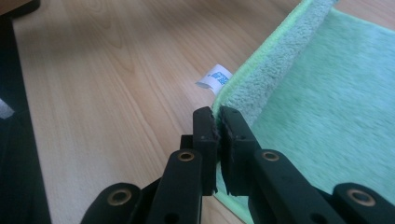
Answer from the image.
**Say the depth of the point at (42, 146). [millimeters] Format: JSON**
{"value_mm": 167}

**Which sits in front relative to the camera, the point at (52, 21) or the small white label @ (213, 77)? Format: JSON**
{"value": "small white label @ (213, 77)"}

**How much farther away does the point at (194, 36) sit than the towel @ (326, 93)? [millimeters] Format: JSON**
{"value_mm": 42}

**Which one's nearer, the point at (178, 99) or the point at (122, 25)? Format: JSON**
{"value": "point at (178, 99)"}

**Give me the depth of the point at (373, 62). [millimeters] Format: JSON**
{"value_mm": 197}

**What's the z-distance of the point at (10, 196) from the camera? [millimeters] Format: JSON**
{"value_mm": 149}

